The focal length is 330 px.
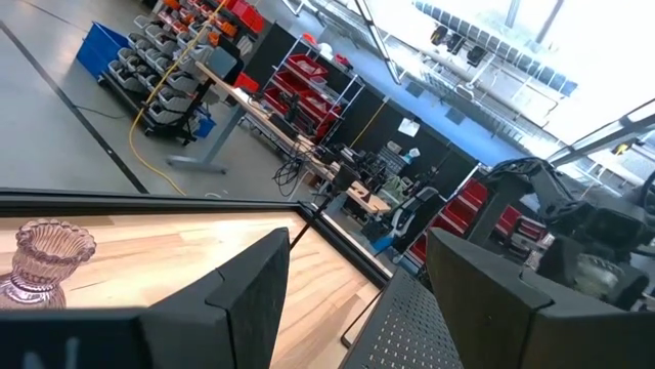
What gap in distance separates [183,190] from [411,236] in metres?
2.433

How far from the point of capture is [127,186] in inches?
80.22

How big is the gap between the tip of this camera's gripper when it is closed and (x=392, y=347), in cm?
17.2

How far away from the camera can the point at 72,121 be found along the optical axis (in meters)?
2.229

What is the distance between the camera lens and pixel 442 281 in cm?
9.3

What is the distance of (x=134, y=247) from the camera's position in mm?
362

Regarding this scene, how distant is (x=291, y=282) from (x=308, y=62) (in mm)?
4803

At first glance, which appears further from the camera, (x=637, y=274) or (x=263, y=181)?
(x=263, y=181)

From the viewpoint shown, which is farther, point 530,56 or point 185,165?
point 530,56

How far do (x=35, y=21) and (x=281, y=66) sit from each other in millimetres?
2749

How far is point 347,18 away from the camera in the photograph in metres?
4.881

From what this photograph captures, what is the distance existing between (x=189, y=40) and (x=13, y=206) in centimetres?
281.9

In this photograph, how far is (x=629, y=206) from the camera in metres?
0.384

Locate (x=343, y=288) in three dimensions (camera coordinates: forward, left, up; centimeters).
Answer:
(63.7, -2.5, -19.3)

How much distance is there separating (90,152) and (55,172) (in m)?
0.406

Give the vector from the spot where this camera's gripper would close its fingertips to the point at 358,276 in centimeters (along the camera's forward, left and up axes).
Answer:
(63.7, -5.4, -17.9)

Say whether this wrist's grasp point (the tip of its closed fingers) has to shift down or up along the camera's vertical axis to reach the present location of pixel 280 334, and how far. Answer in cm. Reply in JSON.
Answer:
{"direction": "down", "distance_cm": 15.9}

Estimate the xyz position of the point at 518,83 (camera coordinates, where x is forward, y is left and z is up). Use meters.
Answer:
(3.941, -2.257, 1.250)

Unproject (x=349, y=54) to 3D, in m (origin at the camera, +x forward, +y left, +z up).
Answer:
(5.065, -0.297, 2.036)

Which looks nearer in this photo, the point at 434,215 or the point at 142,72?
the point at 142,72

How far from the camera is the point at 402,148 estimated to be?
4.566m

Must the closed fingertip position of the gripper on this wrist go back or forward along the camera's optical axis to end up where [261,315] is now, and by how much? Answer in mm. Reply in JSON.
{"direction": "back", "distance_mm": 32}

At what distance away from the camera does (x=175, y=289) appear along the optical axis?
13.82 inches

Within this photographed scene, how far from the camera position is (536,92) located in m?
3.854

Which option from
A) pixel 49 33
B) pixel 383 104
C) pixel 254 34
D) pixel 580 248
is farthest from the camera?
pixel 383 104

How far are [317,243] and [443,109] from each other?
4.423m

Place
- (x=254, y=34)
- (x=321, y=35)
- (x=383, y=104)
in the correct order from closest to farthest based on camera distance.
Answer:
1. (x=254, y=34)
2. (x=383, y=104)
3. (x=321, y=35)
